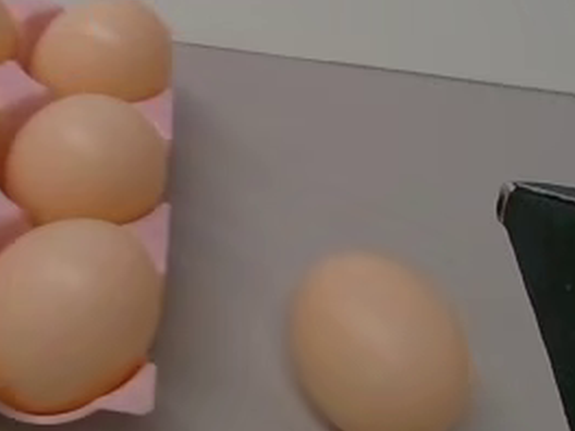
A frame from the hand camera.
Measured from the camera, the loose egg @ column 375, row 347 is 19.6 centimetres away.
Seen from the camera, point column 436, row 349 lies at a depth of 20.0 centimetres.
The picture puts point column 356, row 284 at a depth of 20.8 centimetres.
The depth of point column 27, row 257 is 18.4 centimetres.
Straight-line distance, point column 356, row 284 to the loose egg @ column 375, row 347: 1.8 centimetres.
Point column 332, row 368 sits 19.7 centimetres from the camera.
